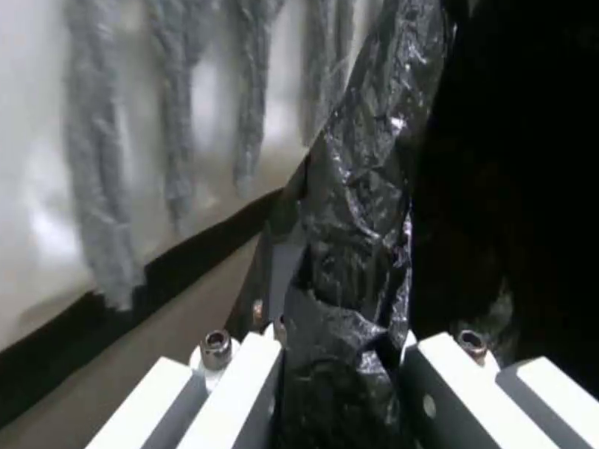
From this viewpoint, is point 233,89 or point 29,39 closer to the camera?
point 29,39

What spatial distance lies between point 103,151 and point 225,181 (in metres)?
0.07

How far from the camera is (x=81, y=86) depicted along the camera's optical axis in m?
0.12

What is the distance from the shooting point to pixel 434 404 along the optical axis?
3.33 inches

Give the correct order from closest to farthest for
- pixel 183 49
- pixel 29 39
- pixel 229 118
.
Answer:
pixel 29 39 → pixel 183 49 → pixel 229 118

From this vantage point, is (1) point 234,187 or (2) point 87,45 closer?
(2) point 87,45

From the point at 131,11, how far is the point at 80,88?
26mm

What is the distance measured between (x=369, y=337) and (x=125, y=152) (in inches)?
4.10

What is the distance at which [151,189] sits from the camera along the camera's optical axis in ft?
0.50

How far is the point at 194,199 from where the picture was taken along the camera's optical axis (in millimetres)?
175

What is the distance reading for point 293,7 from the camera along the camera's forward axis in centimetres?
18.7

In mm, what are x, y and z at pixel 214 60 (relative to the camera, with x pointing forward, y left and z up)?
(154, 36, 53)

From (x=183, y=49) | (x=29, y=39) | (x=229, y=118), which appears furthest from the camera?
(x=229, y=118)

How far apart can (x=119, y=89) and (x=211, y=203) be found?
0.07 meters

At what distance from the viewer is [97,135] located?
0.13m

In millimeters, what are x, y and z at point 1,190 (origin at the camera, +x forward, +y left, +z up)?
(116, 99, 8)

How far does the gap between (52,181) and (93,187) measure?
0.01 metres

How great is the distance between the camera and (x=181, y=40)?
0.14 meters

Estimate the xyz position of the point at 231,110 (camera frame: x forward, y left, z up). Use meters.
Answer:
(0.171, 0.032, 0.041)

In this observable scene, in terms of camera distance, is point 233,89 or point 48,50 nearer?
point 48,50

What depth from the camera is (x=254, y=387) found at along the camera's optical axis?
8.3cm

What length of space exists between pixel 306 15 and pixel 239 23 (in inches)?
2.09

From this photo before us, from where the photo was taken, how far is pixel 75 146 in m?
0.12
